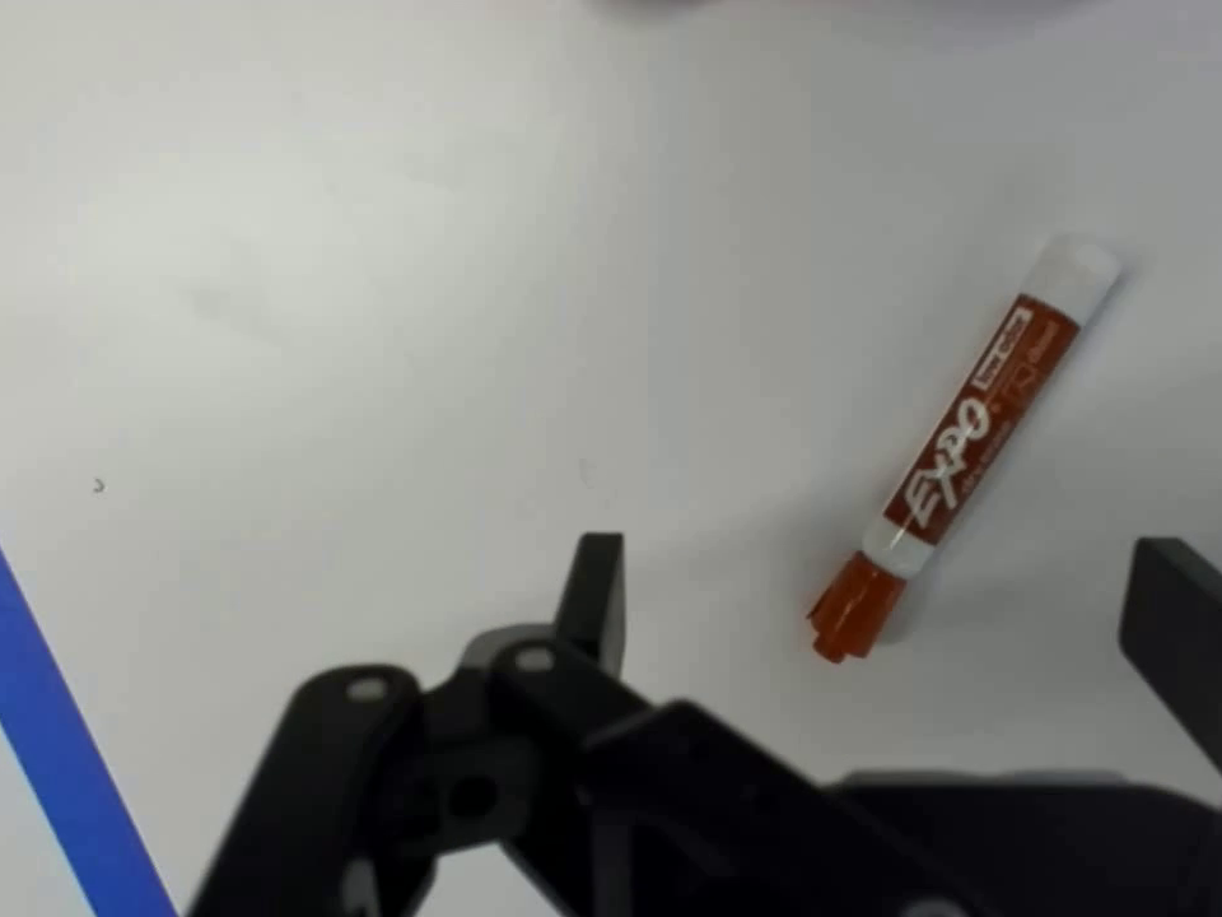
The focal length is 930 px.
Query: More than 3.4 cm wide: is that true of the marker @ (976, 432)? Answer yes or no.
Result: No.
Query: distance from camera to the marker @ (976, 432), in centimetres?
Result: Roughly 23.5 cm.
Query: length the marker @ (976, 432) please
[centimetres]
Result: Roughly 12.6 cm.
